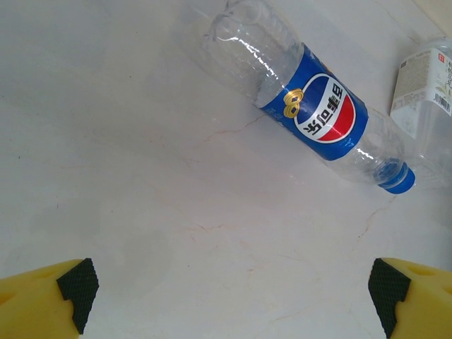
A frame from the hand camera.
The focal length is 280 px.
1. If a sheet were pulled sideways across the picture so it covered the blue-labelled bottle at 250,49 before the cap at 399,185, which side would it come from, right or left?
Left.
2. Tallying items from right to left across the image, does the blue-labelled bottle at 250,49 get tallied before the cap at 399,185?
No.
3. Trimming the image upward from its lower edge, which of the cap at 399,185 or the blue-labelled bottle at 250,49 is the last to be trimmed off?
The blue-labelled bottle.
